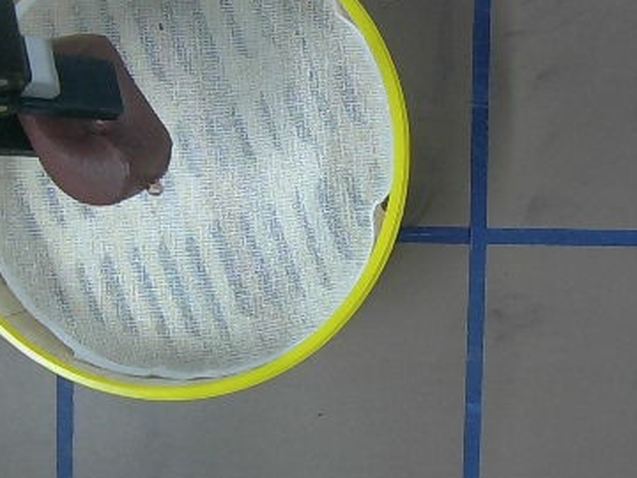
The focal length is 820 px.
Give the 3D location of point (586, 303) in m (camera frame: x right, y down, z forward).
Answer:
(0.160, 0.038, 0.477)

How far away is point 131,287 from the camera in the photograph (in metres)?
0.412

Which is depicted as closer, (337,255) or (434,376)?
(337,255)

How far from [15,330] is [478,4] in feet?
0.999

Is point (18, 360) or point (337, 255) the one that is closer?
point (337, 255)

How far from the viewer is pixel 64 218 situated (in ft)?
1.358

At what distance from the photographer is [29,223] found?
415 millimetres

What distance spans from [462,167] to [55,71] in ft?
0.876

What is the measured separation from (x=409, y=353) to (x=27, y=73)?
0.970 ft

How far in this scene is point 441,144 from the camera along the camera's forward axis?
19.01 inches

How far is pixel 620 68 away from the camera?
18.57 inches

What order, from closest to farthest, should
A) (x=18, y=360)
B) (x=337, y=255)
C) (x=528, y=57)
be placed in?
(x=337, y=255) < (x=528, y=57) < (x=18, y=360)

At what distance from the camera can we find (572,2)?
1.552ft

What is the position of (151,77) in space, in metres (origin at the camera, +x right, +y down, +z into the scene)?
(-0.080, -0.078, 0.410)

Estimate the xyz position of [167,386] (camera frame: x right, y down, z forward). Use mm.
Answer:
(-69, 68, 387)

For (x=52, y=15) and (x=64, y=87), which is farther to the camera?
(x=52, y=15)

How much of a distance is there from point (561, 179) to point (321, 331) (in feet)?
0.629

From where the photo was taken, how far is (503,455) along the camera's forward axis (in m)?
0.484

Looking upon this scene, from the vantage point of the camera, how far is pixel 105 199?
31.2 cm

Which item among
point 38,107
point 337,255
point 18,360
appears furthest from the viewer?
point 18,360

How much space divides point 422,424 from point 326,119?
19.9 cm

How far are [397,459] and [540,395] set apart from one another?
0.094 m

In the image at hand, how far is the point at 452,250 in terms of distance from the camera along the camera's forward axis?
0.483 m
